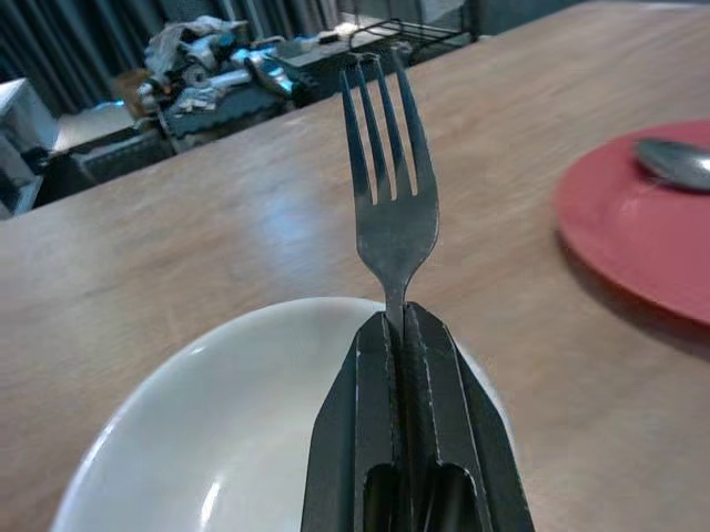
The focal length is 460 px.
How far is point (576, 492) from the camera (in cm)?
15.2
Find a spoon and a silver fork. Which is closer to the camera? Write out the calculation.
Spoon: pixel (679, 163), depth ≈ 26.7 cm
Silver fork: pixel (397, 227), depth ≈ 12.2 cm
Comparison: 12.2 < 26.7
Closer: silver fork
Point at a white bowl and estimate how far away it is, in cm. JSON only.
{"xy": [203, 451], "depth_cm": 17.6}
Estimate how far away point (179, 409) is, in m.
0.173
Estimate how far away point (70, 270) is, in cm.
36.0
